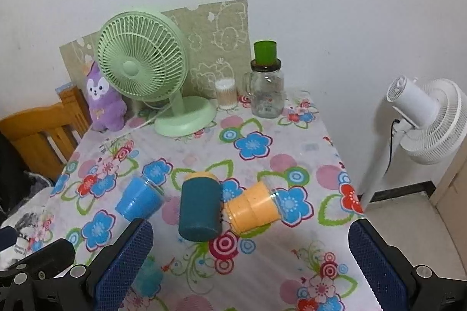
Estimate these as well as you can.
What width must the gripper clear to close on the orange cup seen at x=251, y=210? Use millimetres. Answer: Maybe 73 millimetres.
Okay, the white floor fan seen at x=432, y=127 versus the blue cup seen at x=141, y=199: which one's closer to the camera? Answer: The blue cup.
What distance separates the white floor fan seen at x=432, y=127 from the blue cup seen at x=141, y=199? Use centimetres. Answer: approx 74.4 centimetres
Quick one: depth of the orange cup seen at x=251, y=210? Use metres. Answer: That's 0.336 metres.
